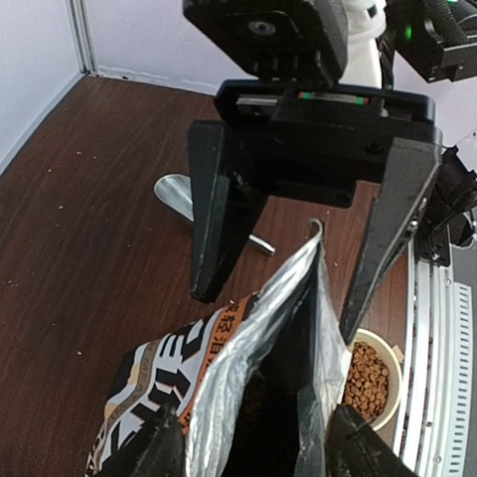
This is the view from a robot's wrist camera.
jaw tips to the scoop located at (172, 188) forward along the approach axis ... 35.3 cm
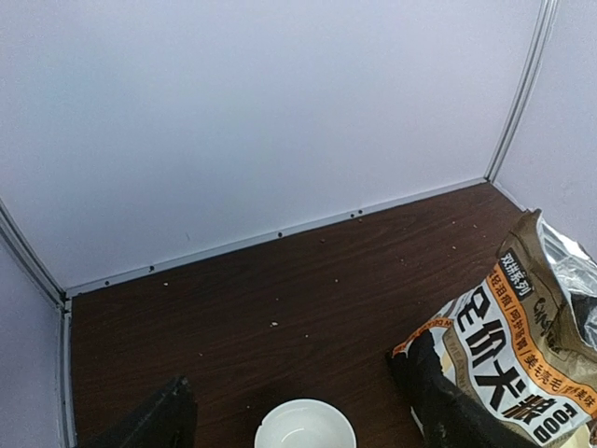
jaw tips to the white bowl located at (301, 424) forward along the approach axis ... 15.7 cm
